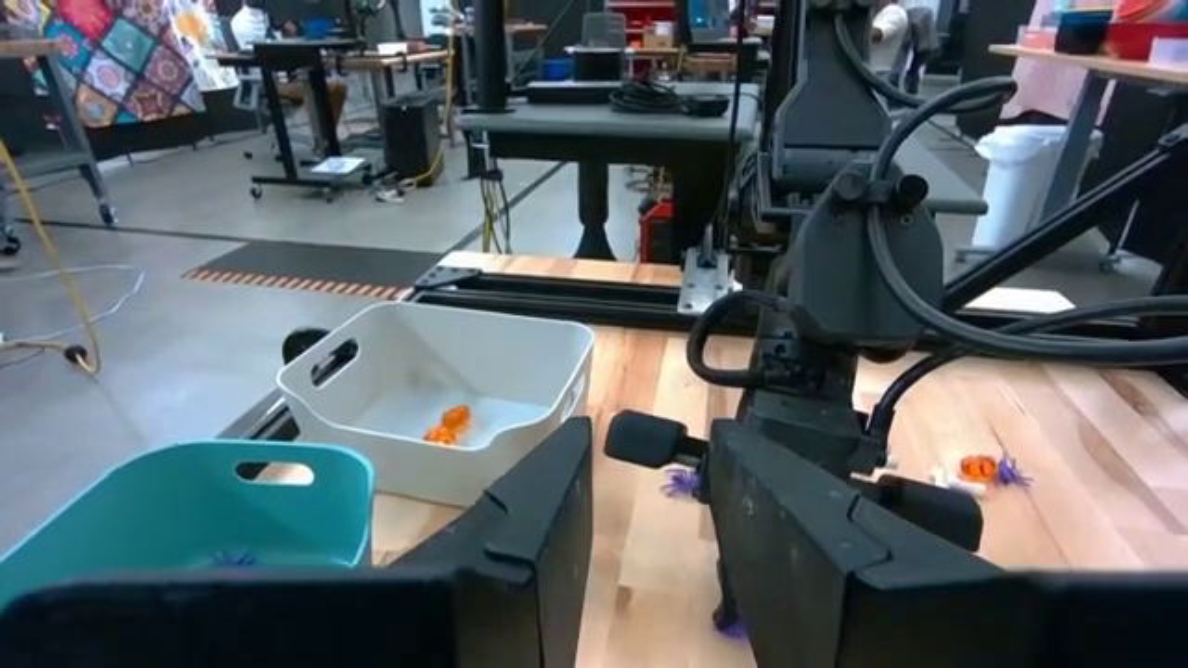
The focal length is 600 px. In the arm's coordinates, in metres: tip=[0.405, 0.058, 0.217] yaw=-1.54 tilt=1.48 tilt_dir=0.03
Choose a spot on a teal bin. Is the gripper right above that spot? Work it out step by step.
Teal bin: pixel (171, 513)
Where the gripper would land: below the picture
Error right in the picture: about -0.254 m
Error up in the picture: about 0.171 m
Picture right, in the arm's axes = (cos(yaw), sin(yaw)) = (cos(-1.54), sin(-1.54)) = (0.031, -1.000)
Picture up, in the arm's axes = (-sin(yaw), cos(yaw)) = (1.000, 0.031)
Move = error right * picture right + error up * picture up = -0.254 * (0.031, -1.000) + 0.171 * (1.000, 0.031) = (0.163, 0.259) m
Target = tip + move = (0.405, 0.058) + (0.163, 0.259) = (0.568, 0.317) m
Length of the move = sqrt(0.163^2 + 0.259^2) = 0.306 m
Lined up (within 0.02 m)? 0.306 >= 0.02, so no
